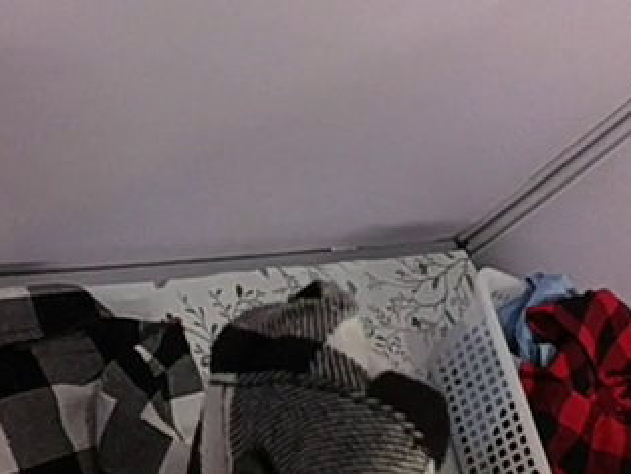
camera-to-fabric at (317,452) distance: 9 cm
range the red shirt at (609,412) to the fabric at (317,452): 63 cm
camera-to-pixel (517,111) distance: 60 cm
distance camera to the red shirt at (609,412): 63 cm
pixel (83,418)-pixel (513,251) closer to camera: pixel (83,418)
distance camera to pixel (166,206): 44 cm
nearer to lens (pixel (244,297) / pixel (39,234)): pixel (39,234)
